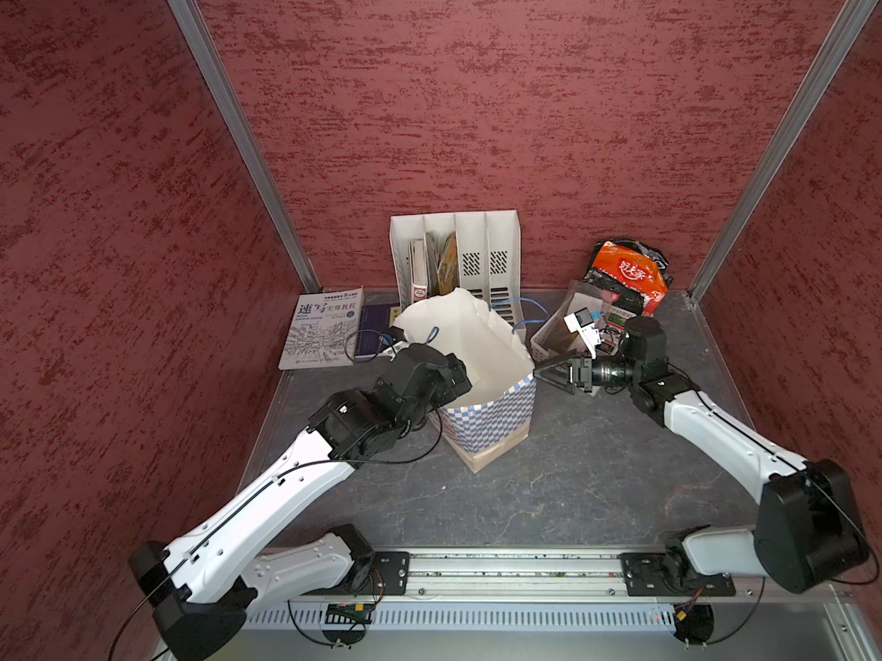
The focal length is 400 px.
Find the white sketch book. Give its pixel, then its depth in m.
(324, 328), 1.117 m
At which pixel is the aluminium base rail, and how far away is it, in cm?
(431, 575), 76.6 cm
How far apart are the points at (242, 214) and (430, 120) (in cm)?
48.0
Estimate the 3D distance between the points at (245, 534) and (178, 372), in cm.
47.4
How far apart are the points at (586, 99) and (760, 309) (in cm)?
65.9
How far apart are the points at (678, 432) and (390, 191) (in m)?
0.835
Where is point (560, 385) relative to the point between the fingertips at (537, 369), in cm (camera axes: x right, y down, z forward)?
3.1, 2.1, -6.8
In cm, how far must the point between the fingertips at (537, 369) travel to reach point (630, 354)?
17.2
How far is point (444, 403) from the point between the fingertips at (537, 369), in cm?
21.0
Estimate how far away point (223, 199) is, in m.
0.847
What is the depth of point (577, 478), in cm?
87.8
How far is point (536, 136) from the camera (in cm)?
90.0
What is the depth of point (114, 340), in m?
0.600
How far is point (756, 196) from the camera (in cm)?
99.5
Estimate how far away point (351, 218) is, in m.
1.073
